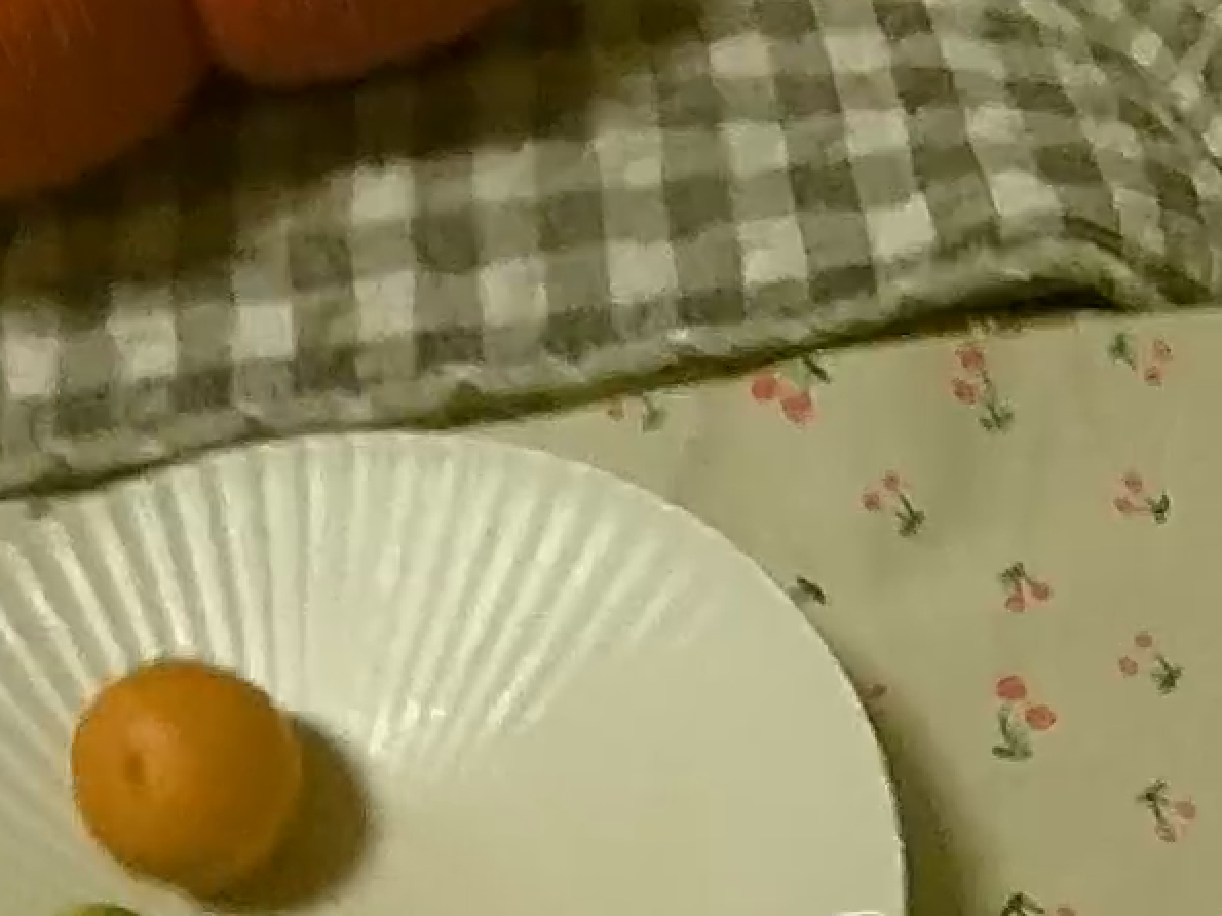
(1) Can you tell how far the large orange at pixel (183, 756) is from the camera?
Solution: 0.262 m.
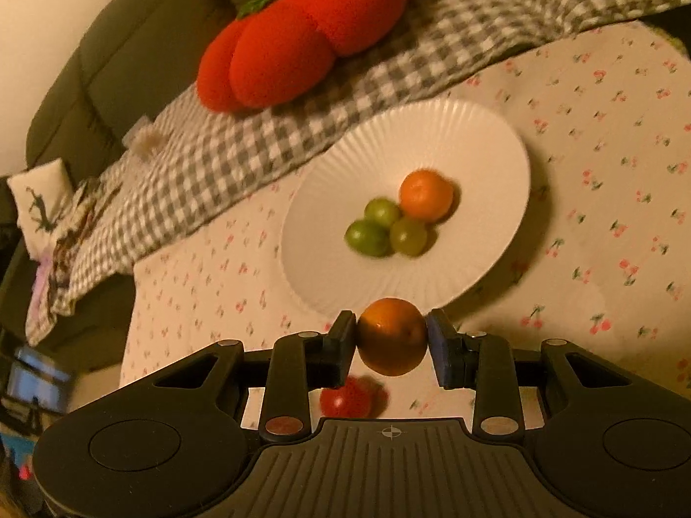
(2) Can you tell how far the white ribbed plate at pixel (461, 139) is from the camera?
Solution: 0.296 m.
